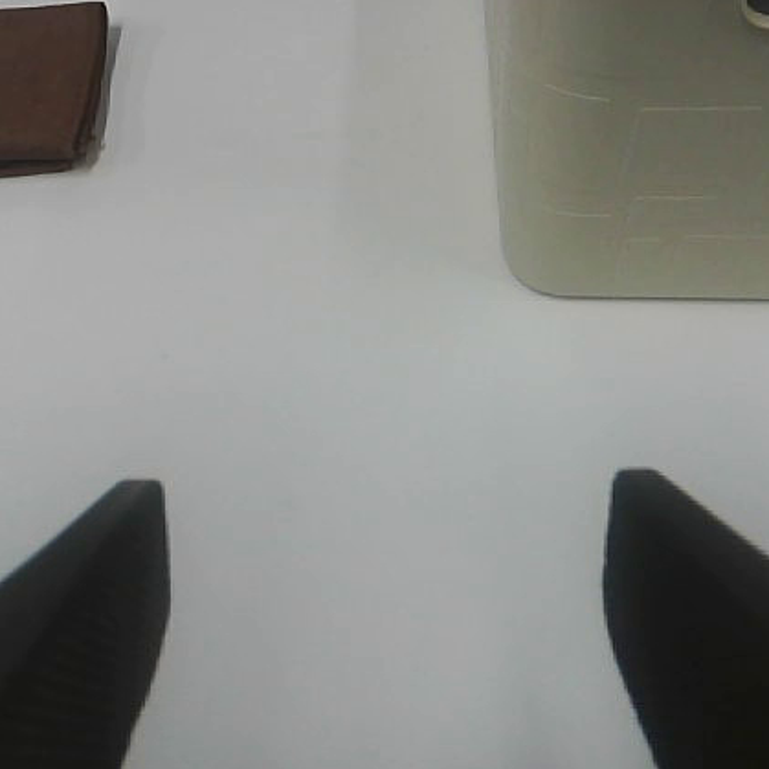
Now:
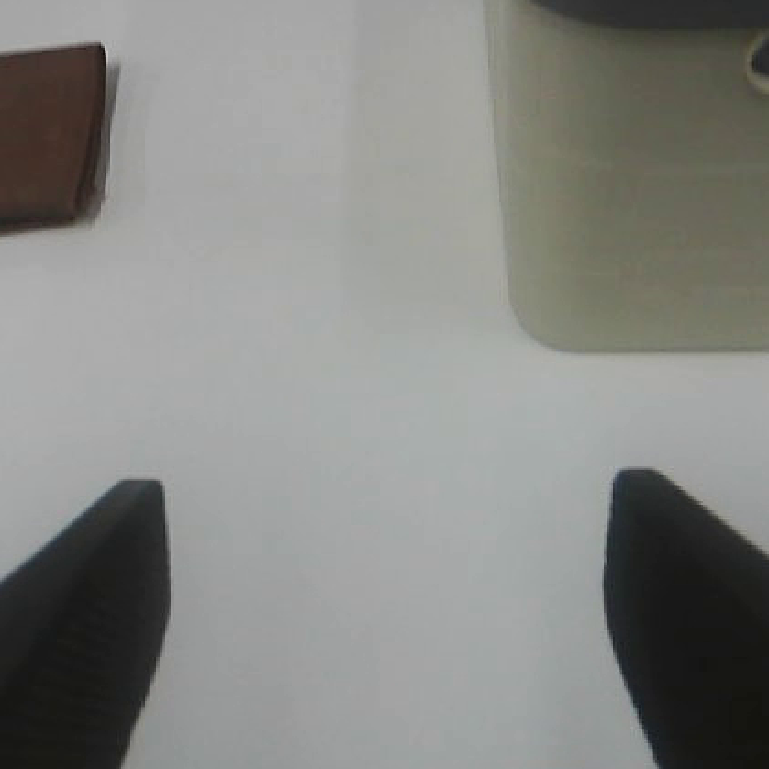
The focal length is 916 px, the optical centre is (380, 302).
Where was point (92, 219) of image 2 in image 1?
[90, 166]
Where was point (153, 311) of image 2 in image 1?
[149, 255]
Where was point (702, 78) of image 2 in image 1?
[698, 11]
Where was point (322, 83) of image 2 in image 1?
[320, 48]
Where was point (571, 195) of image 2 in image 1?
[568, 134]
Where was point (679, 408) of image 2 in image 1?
[665, 358]
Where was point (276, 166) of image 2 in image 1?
[274, 123]
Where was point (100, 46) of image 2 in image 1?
[102, 4]
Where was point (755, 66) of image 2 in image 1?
[750, 3]
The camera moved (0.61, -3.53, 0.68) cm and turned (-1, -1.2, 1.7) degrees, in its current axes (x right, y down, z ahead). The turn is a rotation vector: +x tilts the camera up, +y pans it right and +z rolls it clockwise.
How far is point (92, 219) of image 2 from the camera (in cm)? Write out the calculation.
In image 1: (90, 166)
Lens distortion: small
With the camera's turn undone = (90, 166) rotated by (1, 1.2, -1.7) degrees = (106, 159)
Shift in y = 159 - 219 = -60 px
Pixels from centre = 159 - 302 = -143 px
Depth = (focal length · move down - pixels from centre · move ahead) / shift = (916 · (-3.53) - (-143) · 0.68) / (-60) = (-3233.48 - (-97.24)) / (-60) = -3136.24 / (-60) = 52.3 cm
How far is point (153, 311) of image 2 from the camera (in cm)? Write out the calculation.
In image 1: (149, 255)
Lens distortion: small
With the camera's turn undone = (149, 255) rotated by (1, 1.2, -1.7) degrees = (168, 246)
Shift in y = 246 - 311 = -65 px
Pixels from centre = 246 - 302 = -56 px
Depth = (focal length · move down - pixels from centre · move ahead) / shift = (916 · (-3.53) - (-56) · 0.68) / (-65) = (-3233.48 - (-38.08)) / (-65) = -3195.4 / (-65) = 49.2 cm
